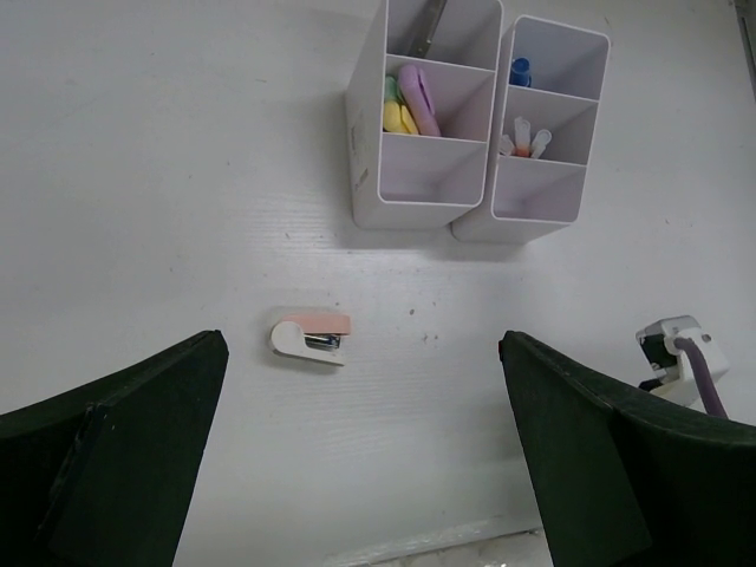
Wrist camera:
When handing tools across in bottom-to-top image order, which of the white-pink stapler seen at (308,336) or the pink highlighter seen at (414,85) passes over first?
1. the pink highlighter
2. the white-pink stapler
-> 2
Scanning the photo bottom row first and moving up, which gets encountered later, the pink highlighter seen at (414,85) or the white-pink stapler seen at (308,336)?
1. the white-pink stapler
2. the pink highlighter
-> 2
